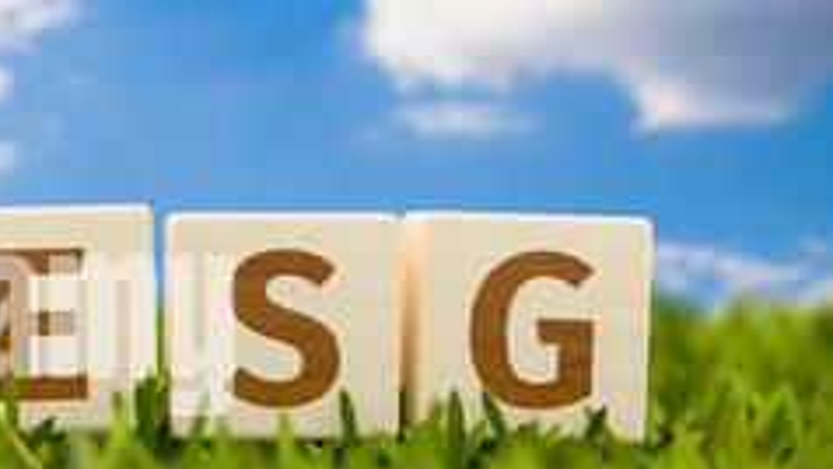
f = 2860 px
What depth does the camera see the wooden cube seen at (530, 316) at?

Close to 0.364 m.

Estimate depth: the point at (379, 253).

0.355 m from the camera.

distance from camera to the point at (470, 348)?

Around 0.361 m.

